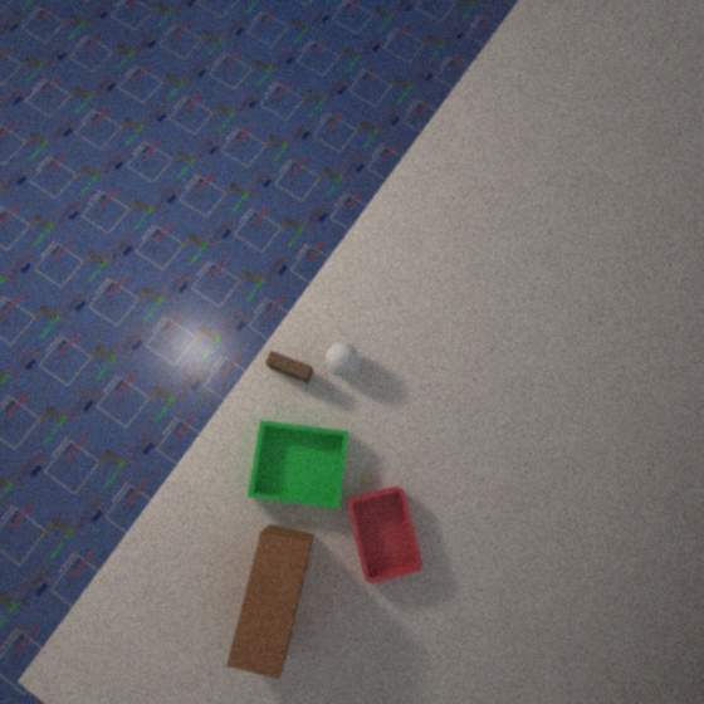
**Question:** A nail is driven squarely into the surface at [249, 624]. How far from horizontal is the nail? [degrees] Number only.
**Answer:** 90

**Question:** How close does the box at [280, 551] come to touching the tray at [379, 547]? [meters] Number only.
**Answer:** 0.061

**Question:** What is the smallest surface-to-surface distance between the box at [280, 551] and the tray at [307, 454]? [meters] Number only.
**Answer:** 0.038

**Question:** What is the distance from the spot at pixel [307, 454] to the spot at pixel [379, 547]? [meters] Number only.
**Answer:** 0.182

